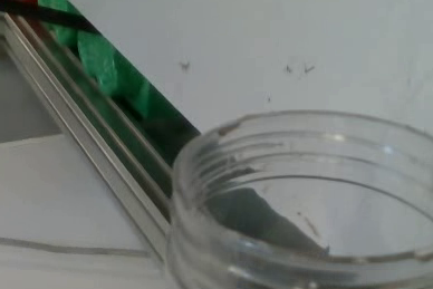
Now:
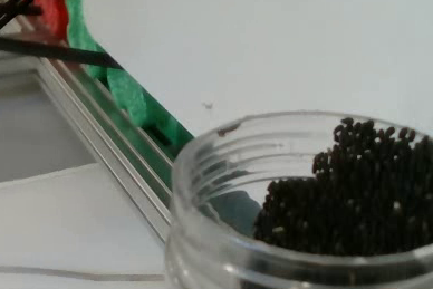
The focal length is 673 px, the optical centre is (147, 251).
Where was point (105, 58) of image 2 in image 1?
[77, 20]
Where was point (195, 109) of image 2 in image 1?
[172, 71]
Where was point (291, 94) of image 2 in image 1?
[277, 51]
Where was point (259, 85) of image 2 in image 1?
[242, 42]
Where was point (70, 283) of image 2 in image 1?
[32, 255]
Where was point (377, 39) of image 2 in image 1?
out of view
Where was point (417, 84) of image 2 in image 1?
[416, 34]
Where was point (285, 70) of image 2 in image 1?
[271, 25]
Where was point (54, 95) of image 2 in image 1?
[21, 62]
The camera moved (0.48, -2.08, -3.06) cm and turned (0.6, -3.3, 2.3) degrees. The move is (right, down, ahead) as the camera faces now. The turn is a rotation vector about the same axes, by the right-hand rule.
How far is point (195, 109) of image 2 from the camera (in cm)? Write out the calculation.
In image 1: (172, 71)
Lens distortion: small
Without the rotation = (172, 71) rotated by (-0.6, 3.3, -2.3) degrees = (204, 76)
Parallax in y = 76 - 109 = -33 px
Pixels from centre = 76 - 251 = -175 px
Depth = (focal length * move down - pixels from centre * move ahead) / parallax = (673 * (-2.08) - (-175) * (-3.06)) / (-33) = (-1399.84 - 535.5) / (-33) = -1935.34 / (-33) = 58.6 cm
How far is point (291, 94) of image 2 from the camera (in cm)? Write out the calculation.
In image 1: (277, 51)
Lens distortion: small
Without the rotation = (277, 51) rotated by (-0.6, 3.3, -2.3) degrees = (309, 50)
Parallax in y = 50 - 94 = -44 px
Pixels from centre = 50 - 251 = -201 px
Depth = (focal length * move down - pixels from centre * move ahead) / parallax = (673 * (-2.08) - (-201) * (-3.06)) / (-44) = (-1399.84 - 615.06) / (-44) = -2014.9 / (-44) = 45.8 cm
